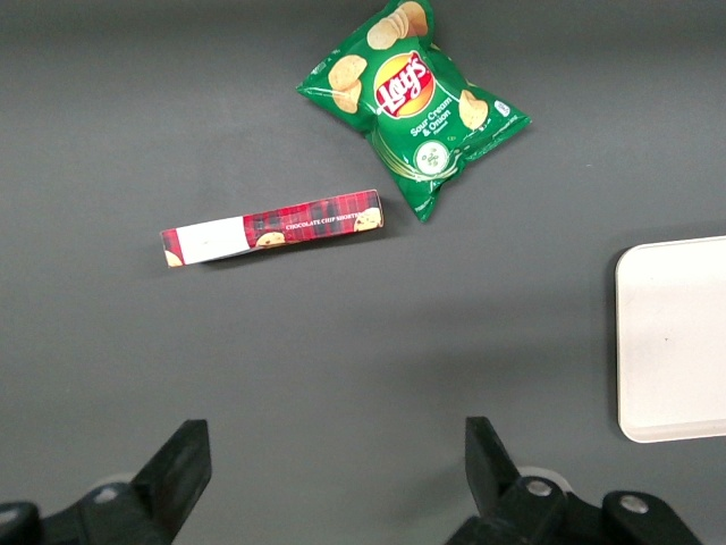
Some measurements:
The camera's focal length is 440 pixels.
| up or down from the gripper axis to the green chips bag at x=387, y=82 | up |
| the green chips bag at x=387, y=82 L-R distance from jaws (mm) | 35 right |
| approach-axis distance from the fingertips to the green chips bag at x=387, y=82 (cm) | 32 |
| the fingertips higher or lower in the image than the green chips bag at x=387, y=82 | lower |
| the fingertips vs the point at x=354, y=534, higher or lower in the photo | higher |
